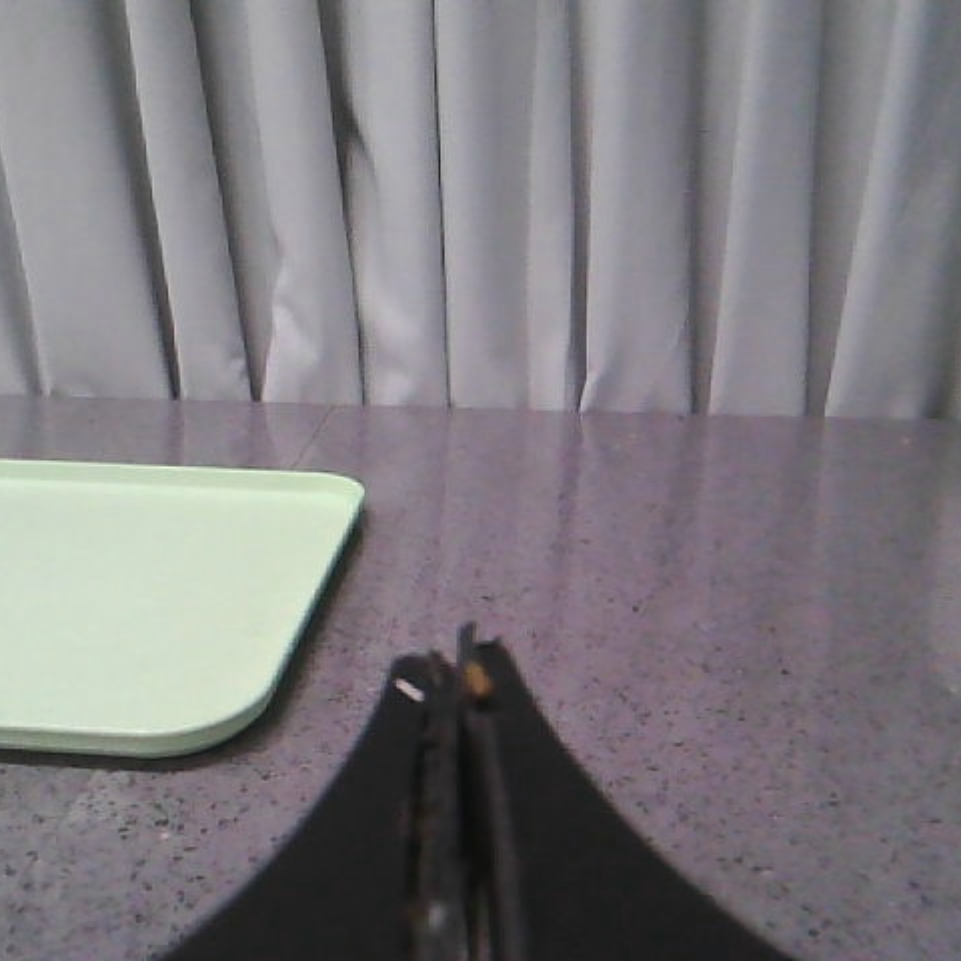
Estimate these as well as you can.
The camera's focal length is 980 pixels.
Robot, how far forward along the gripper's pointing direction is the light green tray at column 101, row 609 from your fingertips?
263 millimetres
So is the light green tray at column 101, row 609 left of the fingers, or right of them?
left
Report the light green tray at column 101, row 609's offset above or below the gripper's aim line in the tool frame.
132 millimetres down
